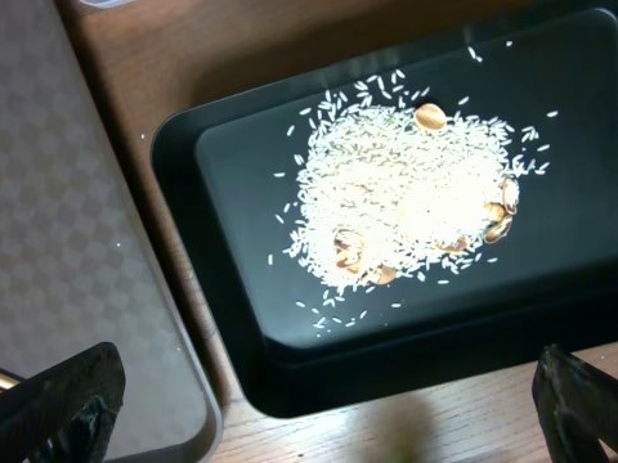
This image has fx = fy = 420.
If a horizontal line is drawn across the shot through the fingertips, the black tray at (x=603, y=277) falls above it.
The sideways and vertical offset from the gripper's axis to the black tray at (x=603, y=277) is 17.5 centimetres right and 6.4 centimetres down.
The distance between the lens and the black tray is 26.1 centimetres.
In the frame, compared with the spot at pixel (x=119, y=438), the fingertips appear higher.
